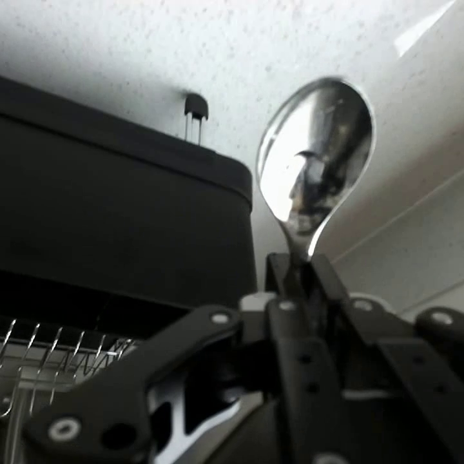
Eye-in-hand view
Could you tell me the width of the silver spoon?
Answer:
My estimate is 0.037 m.
